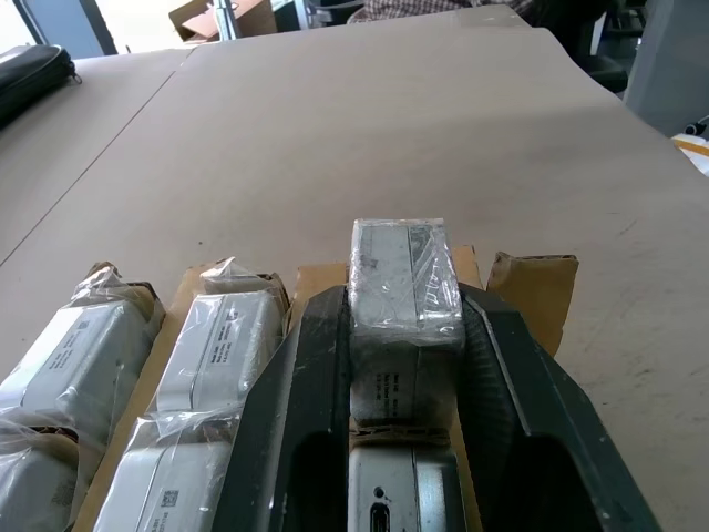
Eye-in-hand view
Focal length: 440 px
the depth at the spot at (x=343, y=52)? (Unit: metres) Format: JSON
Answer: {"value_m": 0.440}
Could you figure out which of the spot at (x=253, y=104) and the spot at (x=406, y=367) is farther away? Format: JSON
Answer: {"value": "spot at (x=253, y=104)"}
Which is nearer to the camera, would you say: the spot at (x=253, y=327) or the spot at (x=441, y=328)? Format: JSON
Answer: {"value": "spot at (x=441, y=328)"}
